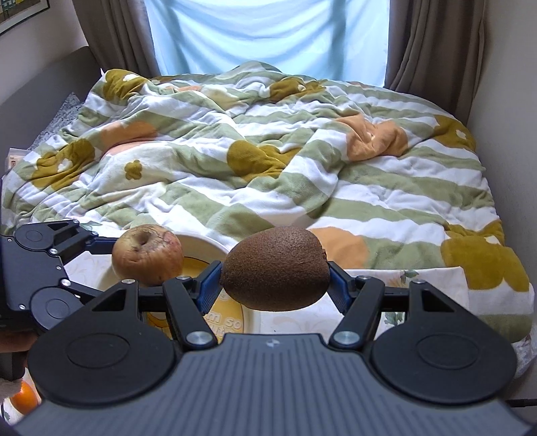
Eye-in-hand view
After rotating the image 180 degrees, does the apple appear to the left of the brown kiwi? No
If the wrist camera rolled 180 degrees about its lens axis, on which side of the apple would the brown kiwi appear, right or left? Left
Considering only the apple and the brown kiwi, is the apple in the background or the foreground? The background
